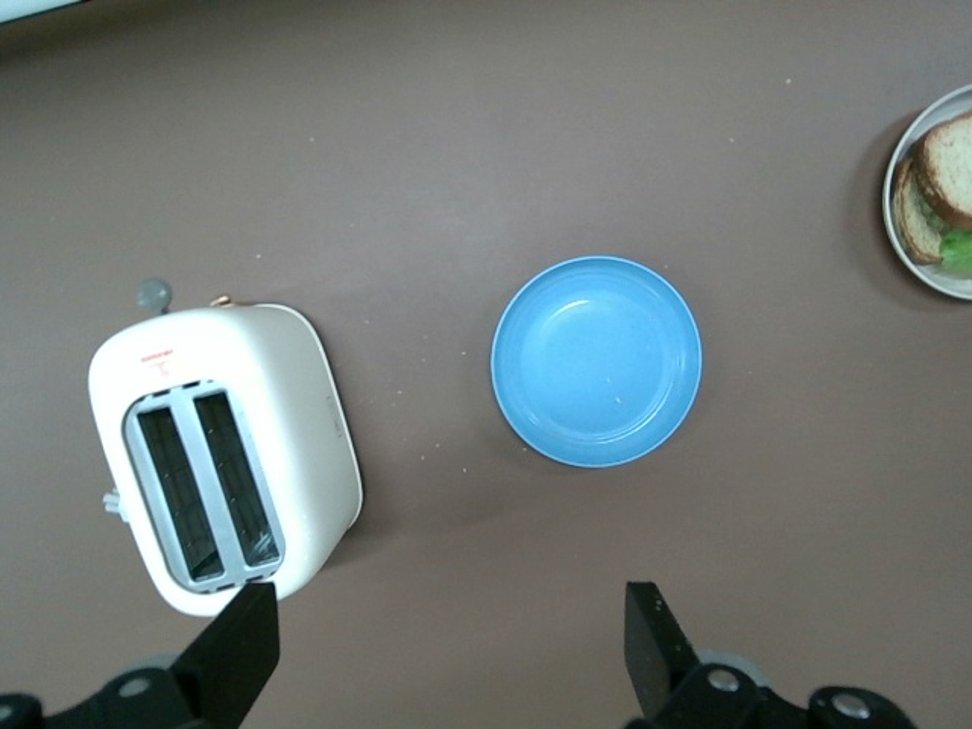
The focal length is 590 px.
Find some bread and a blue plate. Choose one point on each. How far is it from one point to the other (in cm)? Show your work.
Bread: pixel (945, 164), depth: about 53.3 cm
Blue plate: pixel (597, 360), depth: about 56.6 cm
Gap across the image: about 36.0 cm
Depth gap = 56.6 - 53.3 = 3.3 cm
Total distance = sqrt(gap across the image^2 + depth gap^2) = sqrt(36.0^2 + 3.3^2) = 36.2 cm
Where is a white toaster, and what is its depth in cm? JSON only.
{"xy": [222, 450], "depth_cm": 43.5}
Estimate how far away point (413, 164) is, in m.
0.55
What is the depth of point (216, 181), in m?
0.55
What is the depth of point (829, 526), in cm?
59.7
